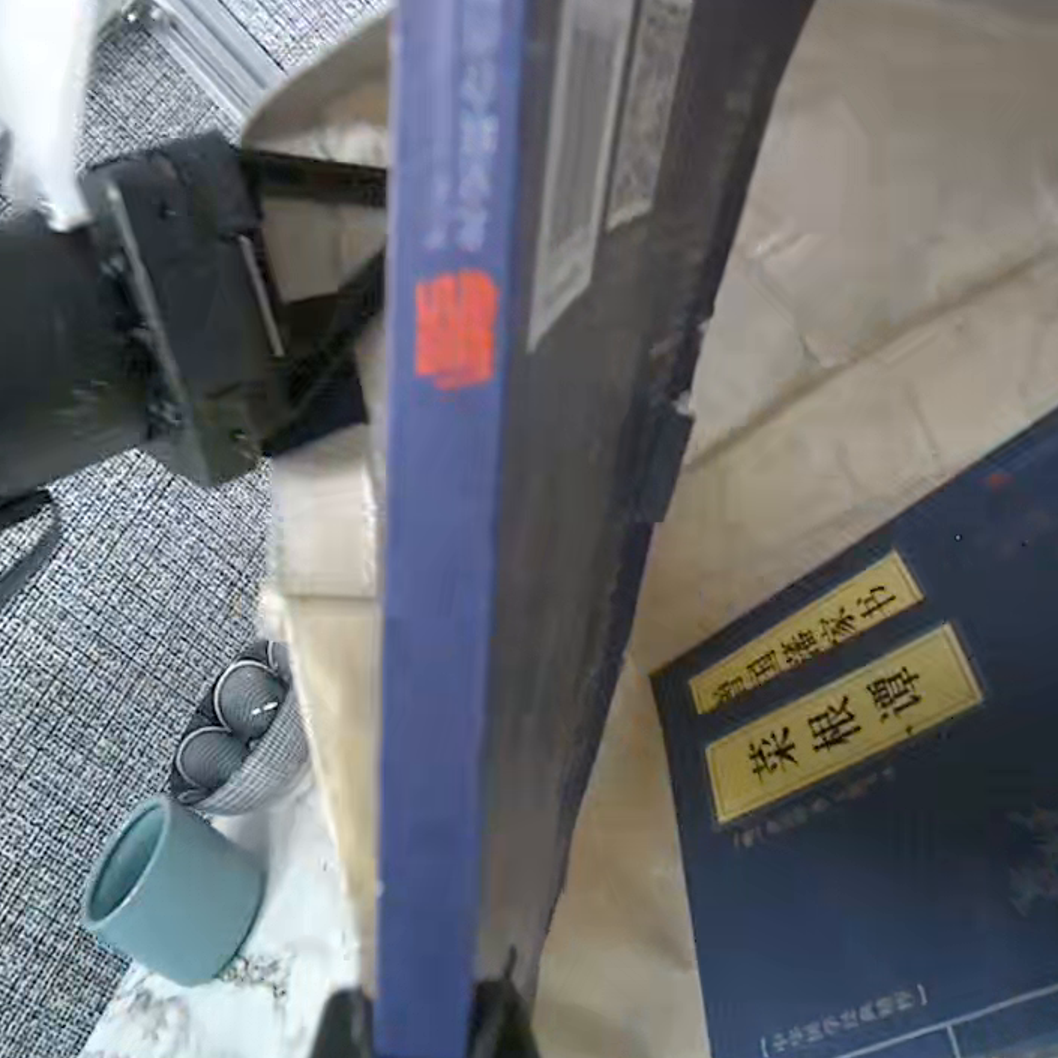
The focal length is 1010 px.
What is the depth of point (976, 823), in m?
0.269
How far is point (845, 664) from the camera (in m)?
0.328
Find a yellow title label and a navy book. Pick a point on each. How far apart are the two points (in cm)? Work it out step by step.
Yellow title label: pixel (913, 688), depth ~ 30.5 cm
Navy book: pixel (1022, 838), depth ~ 25.9 cm
Gap in the image plane ~ 2.8 cm
Depth gap = 30.5 - 25.9 = 4.6 cm
Straight-line distance = sqrt(gap in the image plane**2 + depth gap**2) = sqrt(2.8**2 + 4.6**2) = 5.4 cm
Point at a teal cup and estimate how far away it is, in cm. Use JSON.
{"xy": [173, 881], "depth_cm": 54.3}
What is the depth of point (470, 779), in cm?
7.1
